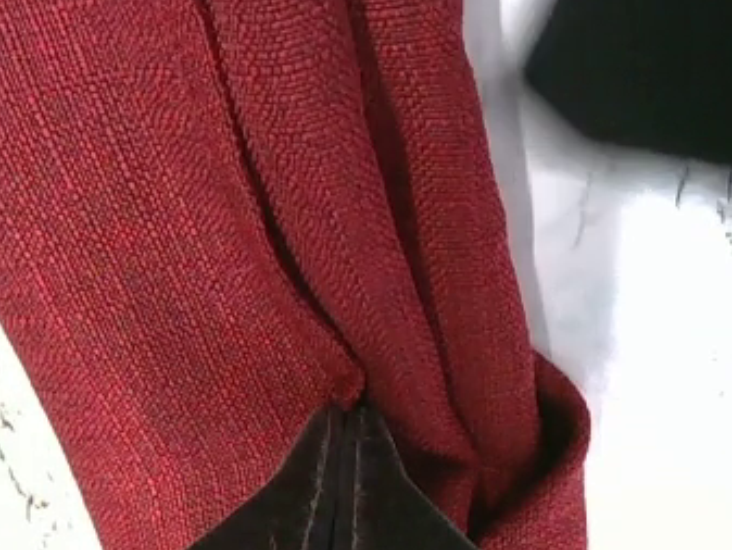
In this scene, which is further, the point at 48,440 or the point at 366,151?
the point at 48,440

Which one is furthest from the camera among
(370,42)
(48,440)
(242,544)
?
(48,440)

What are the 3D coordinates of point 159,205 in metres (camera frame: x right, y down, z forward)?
(-0.033, -0.011, 0.138)

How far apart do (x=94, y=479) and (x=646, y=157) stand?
120mm

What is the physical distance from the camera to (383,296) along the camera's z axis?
0.129m

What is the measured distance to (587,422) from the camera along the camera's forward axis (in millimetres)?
142

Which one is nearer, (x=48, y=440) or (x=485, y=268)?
(x=485, y=268)

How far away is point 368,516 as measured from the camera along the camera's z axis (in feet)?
0.309

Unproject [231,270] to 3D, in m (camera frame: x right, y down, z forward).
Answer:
(-0.022, -0.001, 0.138)

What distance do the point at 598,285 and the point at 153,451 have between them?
87 millimetres

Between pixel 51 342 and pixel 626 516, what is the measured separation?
4.36 inches

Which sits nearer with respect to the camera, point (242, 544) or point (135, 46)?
point (242, 544)

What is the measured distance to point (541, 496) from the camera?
0.139m

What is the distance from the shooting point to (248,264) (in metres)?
0.136

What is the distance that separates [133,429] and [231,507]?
0.024 m

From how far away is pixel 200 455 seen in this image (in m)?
0.158

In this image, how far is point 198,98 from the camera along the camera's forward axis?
13.0 cm

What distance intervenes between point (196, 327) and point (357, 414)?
31 mm

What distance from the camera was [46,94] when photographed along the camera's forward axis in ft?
0.451

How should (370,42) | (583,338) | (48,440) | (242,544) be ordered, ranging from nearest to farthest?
(242,544) < (370,42) < (583,338) < (48,440)

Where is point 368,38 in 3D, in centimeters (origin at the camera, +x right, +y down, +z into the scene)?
(0.0, -3.3, 12.0)

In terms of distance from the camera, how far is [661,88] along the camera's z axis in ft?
0.403

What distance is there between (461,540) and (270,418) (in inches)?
2.66
